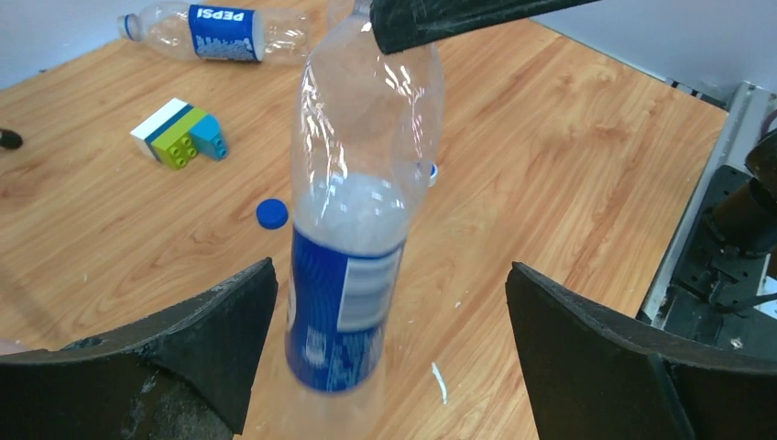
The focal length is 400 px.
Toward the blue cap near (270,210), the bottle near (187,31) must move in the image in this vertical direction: down.
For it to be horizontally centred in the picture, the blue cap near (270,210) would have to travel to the right.
